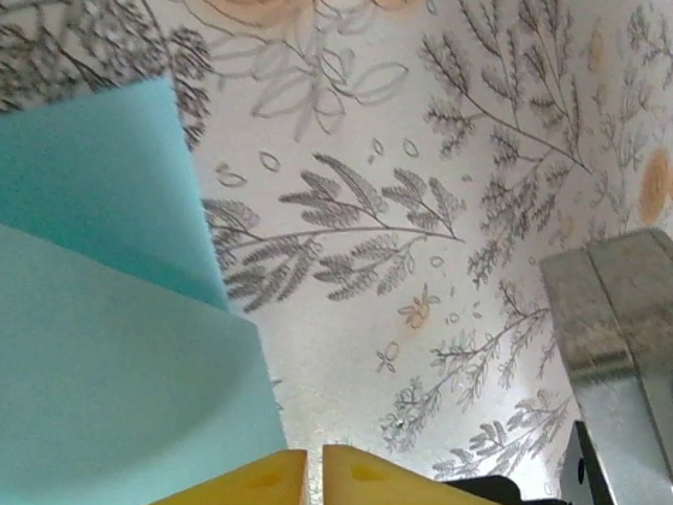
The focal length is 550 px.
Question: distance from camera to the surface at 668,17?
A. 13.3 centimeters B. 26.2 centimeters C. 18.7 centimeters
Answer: B

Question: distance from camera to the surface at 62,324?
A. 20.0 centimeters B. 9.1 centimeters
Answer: B

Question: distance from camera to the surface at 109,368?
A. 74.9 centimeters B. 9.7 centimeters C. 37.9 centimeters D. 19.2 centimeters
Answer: B

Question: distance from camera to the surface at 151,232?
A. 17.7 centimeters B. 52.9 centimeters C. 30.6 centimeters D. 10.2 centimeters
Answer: D

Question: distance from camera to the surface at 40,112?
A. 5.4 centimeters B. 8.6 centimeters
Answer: B

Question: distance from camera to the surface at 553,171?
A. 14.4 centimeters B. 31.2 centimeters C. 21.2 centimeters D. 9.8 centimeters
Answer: C

